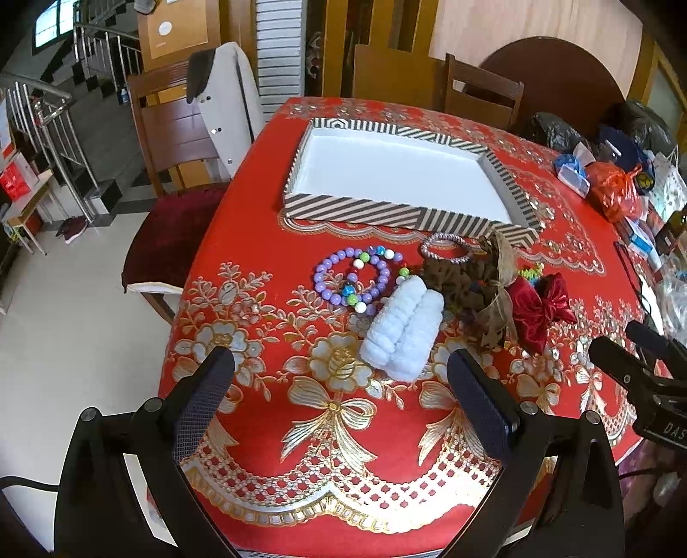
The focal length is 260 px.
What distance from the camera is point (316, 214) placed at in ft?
0.93

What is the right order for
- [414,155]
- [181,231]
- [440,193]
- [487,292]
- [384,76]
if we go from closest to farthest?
1. [487,292]
2. [440,193]
3. [414,155]
4. [181,231]
5. [384,76]

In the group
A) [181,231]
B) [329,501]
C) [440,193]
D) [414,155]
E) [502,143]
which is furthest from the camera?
[181,231]

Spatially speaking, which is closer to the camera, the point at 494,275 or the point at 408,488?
the point at 408,488

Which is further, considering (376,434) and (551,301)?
(551,301)

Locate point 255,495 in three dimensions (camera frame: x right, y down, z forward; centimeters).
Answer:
(-6.2, 15.7, 13.9)

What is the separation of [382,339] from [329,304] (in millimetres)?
69

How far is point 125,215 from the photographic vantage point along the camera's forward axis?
4.458 feet

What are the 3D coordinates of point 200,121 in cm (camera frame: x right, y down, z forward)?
(-46.5, -52.9, 67.5)

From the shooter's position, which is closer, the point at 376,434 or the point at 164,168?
the point at 376,434

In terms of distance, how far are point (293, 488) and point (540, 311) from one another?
281mm

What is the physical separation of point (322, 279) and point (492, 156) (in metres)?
0.39

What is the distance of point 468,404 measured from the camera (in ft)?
0.28

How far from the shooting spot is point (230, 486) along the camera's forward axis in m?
0.14

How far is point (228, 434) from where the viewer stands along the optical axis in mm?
164

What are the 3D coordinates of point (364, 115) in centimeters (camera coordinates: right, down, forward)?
(5.4, -36.5, 50.1)

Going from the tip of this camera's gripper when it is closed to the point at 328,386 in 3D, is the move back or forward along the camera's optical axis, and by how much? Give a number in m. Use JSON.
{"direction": "forward", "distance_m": 0.063}

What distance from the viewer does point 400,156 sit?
0.39 m

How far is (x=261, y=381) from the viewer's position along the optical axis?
0.19m

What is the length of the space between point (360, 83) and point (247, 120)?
49.2 cm

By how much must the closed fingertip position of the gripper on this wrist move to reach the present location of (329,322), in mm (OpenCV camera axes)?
(-9, 1, 94)

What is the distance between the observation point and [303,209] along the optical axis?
0.28m

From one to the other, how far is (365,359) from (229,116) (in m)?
0.85

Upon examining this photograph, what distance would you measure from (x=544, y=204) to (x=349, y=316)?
450mm

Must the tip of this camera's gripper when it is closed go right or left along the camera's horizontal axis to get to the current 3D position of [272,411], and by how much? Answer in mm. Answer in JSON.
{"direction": "left", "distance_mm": 51}

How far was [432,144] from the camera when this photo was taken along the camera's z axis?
41.0 centimetres

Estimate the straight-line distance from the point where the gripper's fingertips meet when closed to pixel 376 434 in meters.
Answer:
0.10
